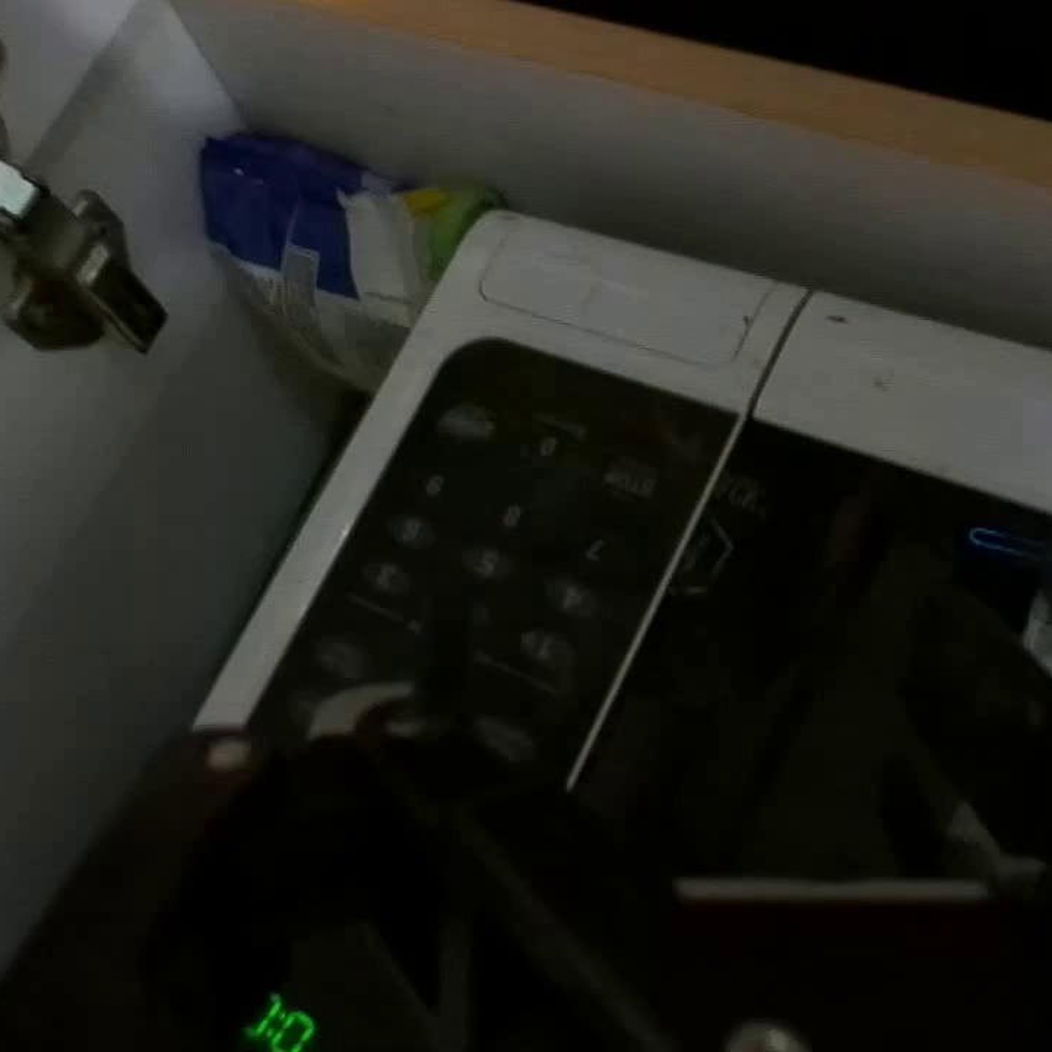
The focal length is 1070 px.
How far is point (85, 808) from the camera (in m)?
0.433
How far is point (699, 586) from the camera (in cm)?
25.0
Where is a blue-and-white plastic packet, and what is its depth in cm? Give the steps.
Position in the image: (323, 241)
Endpoints: (303, 355), (353, 162)
Size in pixels = √((353 − 303)² + (355 − 162)²) = 199 px
Real size ≈ 7.3 cm
Depth = focal length × real size / size in pixels = 1070 × 7.3 / 199 = 39.3 cm
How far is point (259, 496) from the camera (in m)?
0.461
